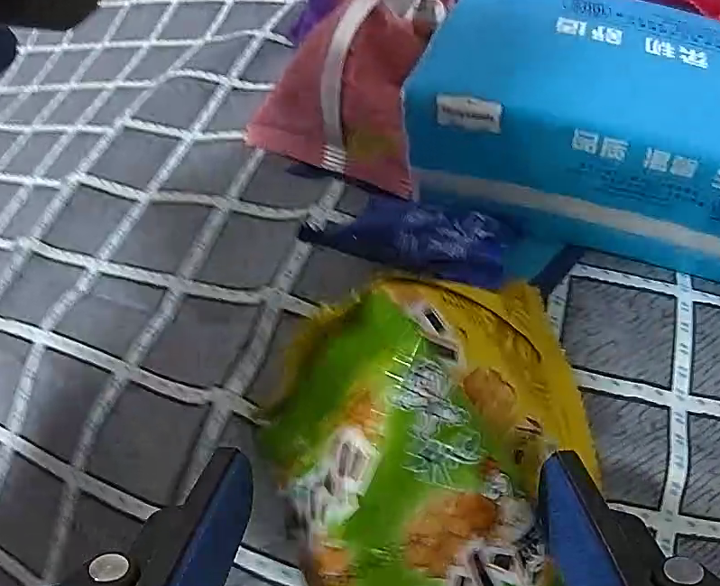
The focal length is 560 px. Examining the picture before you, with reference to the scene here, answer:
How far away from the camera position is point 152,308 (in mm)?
186

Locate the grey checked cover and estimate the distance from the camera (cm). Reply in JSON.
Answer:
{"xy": [24, 289], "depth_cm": 20.0}

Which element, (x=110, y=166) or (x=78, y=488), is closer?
(x=78, y=488)

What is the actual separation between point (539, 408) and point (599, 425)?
0.030 metres

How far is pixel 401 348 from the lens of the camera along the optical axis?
9.6 cm

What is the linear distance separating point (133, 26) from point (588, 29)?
0.952ft

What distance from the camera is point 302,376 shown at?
4.51 inches

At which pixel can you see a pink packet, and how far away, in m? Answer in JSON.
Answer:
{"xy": [349, 90], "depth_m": 0.189}

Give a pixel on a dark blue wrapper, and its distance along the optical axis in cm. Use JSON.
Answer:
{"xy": [421, 235], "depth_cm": 14.1}

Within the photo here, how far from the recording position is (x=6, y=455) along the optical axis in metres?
0.160

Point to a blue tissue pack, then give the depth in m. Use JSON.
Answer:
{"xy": [647, 126], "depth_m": 0.128}

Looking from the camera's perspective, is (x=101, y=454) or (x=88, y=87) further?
(x=88, y=87)

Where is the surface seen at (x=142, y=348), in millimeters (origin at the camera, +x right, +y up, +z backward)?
(-72, -18, -174)

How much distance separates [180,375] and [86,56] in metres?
0.265

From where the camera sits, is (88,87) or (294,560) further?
(88,87)

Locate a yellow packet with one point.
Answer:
[530, 325]

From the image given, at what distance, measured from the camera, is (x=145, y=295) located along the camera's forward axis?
0.621ft

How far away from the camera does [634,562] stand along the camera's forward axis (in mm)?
71

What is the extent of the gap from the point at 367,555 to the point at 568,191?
11.7 centimetres

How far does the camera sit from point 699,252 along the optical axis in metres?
0.151

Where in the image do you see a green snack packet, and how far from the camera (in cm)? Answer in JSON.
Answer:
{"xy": [430, 542], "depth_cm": 9.3}

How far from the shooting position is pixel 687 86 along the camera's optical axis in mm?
132

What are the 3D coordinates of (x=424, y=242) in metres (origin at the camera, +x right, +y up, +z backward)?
(0.016, 0.013, -0.140)
